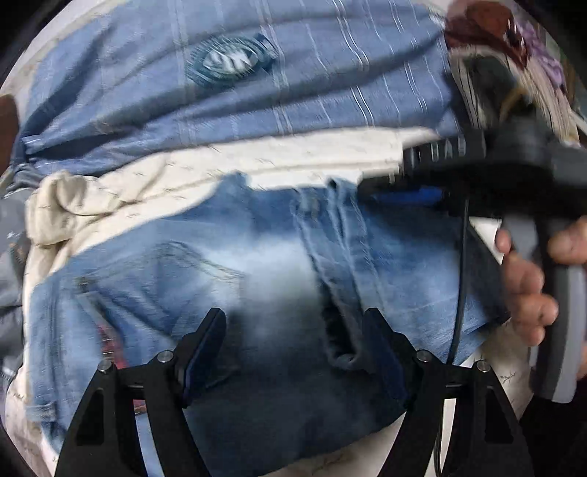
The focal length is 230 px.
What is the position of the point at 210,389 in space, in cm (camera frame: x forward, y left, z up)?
(10.4, 4.6, -7.7)

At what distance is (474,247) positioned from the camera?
172 mm

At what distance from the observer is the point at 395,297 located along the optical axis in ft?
0.506

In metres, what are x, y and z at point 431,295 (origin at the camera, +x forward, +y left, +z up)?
(0.154, -0.112, -0.035)

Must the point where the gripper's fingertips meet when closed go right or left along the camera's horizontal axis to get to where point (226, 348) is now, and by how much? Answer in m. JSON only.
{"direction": "left", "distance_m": 0.039}

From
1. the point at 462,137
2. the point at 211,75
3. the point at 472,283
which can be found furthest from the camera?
the point at 211,75

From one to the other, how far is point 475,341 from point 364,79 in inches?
17.58

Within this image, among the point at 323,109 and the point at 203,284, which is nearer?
the point at 203,284

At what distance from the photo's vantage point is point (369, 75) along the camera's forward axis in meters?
0.314

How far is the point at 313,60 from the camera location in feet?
0.948

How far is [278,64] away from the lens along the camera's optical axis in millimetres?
283

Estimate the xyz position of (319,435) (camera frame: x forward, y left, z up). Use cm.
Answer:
(9.3, -1.5, -10.1)

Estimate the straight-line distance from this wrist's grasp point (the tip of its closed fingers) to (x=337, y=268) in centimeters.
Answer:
5.2

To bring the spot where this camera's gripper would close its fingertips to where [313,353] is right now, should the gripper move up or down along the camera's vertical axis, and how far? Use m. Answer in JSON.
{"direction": "down", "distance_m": 0.027}

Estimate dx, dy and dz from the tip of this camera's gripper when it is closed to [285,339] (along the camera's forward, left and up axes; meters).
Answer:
(0.001, 0.004, -0.019)

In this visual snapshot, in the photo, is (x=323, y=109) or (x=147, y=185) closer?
(x=147, y=185)

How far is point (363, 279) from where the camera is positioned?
159mm

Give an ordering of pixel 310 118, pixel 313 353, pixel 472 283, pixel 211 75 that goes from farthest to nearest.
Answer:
pixel 310 118
pixel 211 75
pixel 472 283
pixel 313 353

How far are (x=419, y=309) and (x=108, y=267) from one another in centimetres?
24.3

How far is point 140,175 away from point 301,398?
0.365m

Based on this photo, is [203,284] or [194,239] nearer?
[203,284]

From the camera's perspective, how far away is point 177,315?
125 mm

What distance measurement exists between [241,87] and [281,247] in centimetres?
29.3

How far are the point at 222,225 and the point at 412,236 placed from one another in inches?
6.62

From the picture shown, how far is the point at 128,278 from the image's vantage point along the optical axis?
131 millimetres

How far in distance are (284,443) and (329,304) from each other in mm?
94

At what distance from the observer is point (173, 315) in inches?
4.89
